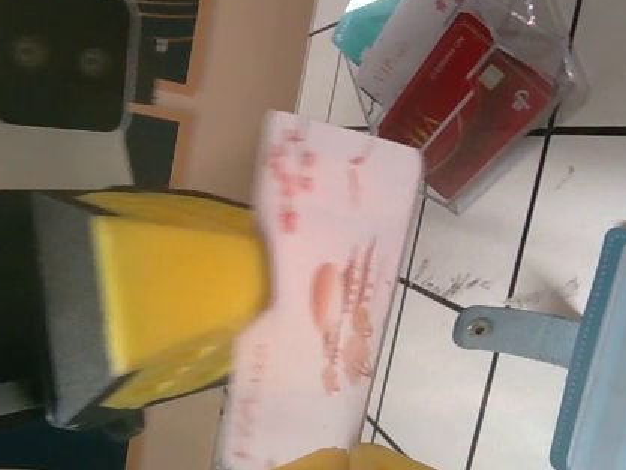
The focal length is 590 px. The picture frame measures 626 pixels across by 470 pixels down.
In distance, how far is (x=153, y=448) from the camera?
756mm

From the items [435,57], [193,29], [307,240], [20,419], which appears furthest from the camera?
[193,29]

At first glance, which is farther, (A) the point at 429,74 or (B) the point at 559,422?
(A) the point at 429,74

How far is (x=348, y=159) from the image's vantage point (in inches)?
4.48

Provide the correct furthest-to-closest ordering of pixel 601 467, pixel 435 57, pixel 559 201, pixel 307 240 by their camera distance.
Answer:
pixel 435 57 > pixel 559 201 > pixel 601 467 > pixel 307 240

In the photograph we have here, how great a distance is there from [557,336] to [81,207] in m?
0.20

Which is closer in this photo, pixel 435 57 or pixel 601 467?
pixel 601 467

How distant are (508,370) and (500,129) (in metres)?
0.12

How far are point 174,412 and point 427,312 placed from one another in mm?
506

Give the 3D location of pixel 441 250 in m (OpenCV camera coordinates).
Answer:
(0.077, 0.010, 0.351)

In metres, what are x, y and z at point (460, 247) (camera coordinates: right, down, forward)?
(0.084, 0.007, 0.333)

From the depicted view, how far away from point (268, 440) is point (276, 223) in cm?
4.8

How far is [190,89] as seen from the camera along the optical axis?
27.06 inches

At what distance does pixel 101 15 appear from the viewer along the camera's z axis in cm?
18.3

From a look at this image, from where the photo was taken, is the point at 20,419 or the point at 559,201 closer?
the point at 20,419

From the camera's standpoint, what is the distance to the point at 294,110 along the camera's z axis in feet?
2.17

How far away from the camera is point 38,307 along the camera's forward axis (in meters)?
0.16

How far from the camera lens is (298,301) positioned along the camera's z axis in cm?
12.3

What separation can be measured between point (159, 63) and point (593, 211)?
54.7 centimetres

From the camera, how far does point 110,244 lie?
12.4 centimetres

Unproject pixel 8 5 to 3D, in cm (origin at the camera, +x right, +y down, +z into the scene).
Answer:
(-8.4, -6.4, 16.9)

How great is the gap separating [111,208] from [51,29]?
0.247ft

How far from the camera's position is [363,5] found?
338 mm
